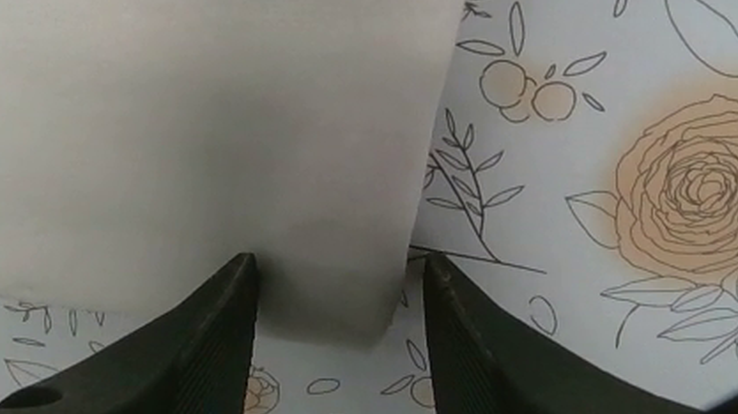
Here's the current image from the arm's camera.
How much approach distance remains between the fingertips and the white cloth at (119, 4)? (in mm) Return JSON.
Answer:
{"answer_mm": 25}
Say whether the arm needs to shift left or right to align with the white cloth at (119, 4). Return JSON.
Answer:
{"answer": "left"}
